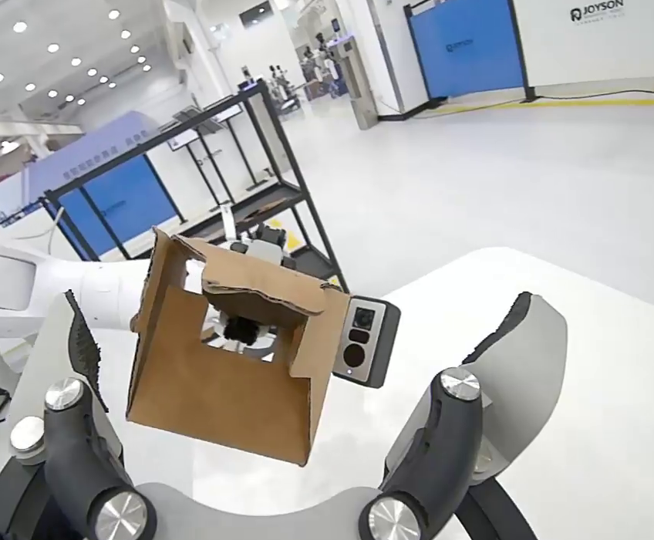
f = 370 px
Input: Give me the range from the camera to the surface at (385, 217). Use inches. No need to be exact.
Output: Around 97 inches
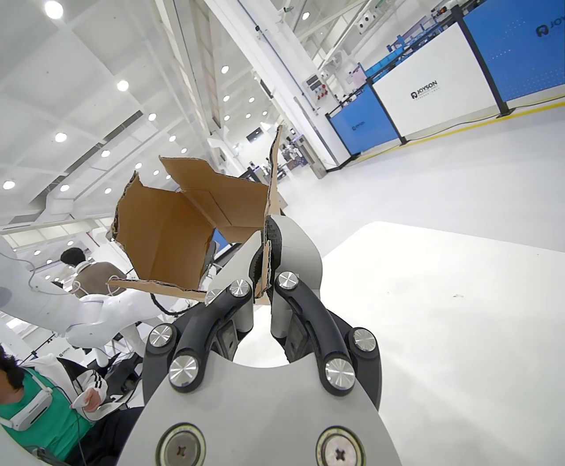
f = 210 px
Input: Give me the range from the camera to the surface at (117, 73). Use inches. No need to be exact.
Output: Around 123 inches
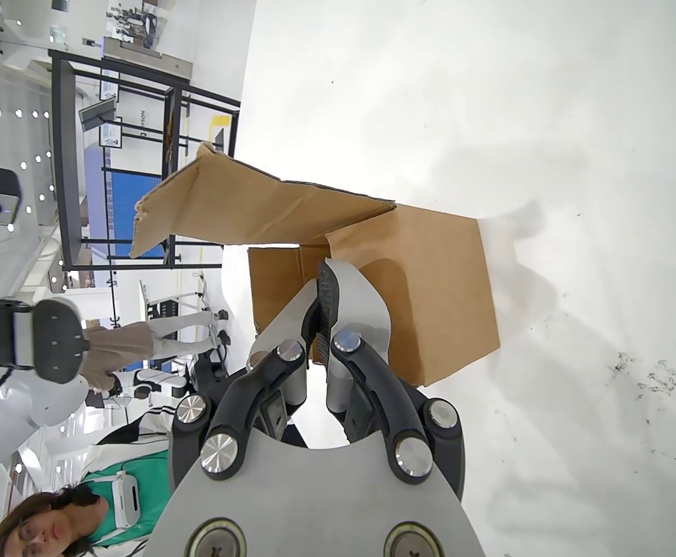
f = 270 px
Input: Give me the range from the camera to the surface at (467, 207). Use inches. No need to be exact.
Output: Around 7 inches
